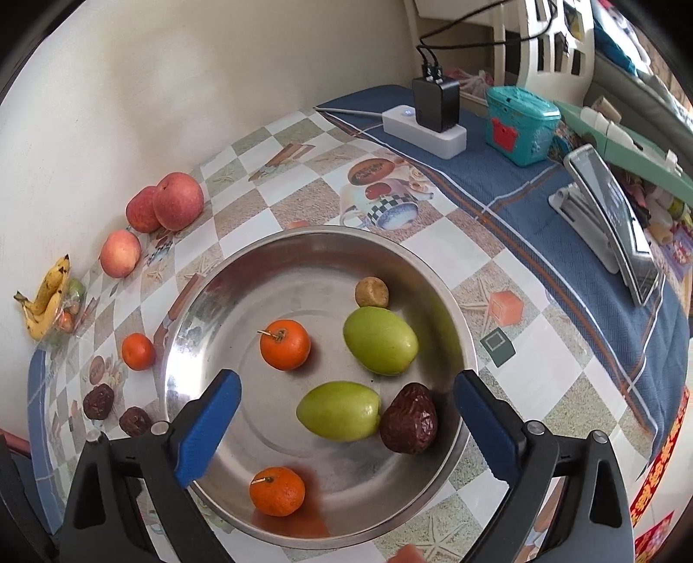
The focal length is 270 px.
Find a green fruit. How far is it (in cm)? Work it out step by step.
Location: (379, 339)
Edge pixels: (350, 315), (409, 364)
Span in pixels = √((409 − 350)² + (364 − 315)²) = 77 px
Physical span ≈ 4.9 cm
Distance from the camera = focal length × physical span / span in pixels = 270 × 4.9 / 77 = 17.2 cm
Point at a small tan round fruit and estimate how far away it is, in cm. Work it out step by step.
Location: (371, 292)
Edge pixels: (354, 292), (388, 292)
Span in pixels = 388 − 354 = 34 px
Physical span ≈ 2.4 cm
Distance from the camera = focal length × physical span / span in pixels = 270 × 2.4 / 34 = 19.1 cm
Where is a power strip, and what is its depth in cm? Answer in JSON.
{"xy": [400, 124], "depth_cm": 28.5}
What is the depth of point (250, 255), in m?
0.214
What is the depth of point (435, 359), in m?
0.164
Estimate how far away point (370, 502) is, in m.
0.129
